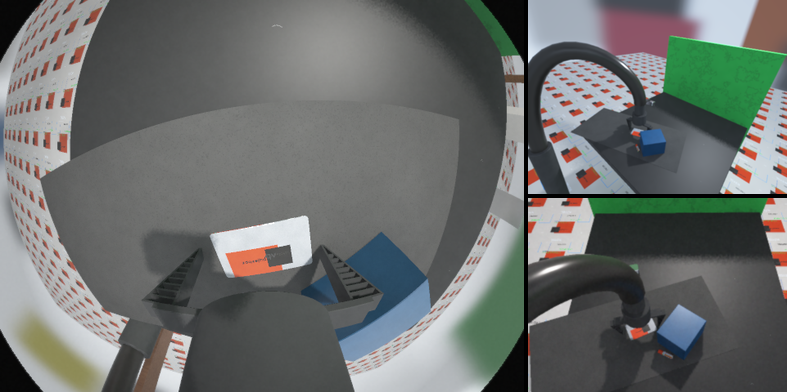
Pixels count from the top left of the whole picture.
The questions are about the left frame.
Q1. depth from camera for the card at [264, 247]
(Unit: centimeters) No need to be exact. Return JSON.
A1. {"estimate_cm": 16}

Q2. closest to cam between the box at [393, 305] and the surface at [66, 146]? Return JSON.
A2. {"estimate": "box at [393, 305]"}

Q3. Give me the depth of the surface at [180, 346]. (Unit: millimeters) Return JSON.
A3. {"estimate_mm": 1659}

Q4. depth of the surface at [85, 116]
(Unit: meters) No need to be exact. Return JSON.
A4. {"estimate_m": 0.11}

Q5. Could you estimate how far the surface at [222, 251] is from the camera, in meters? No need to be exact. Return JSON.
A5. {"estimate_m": 0.16}

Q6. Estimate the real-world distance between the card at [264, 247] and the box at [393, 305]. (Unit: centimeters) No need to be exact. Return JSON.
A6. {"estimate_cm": 12}

